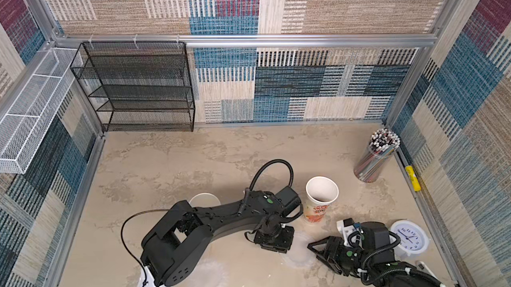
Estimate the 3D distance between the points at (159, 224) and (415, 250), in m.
0.75
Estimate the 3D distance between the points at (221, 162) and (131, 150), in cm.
35.6
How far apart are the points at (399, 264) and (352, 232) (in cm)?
17.6
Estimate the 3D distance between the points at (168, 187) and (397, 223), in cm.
74.4
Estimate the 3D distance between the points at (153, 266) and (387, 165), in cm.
81.0
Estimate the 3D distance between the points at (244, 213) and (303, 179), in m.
0.30
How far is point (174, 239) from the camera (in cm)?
54.8
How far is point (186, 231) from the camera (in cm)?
57.2
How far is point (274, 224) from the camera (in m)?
0.71
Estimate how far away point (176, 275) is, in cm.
50.8
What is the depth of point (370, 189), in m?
1.04
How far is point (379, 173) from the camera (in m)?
1.04
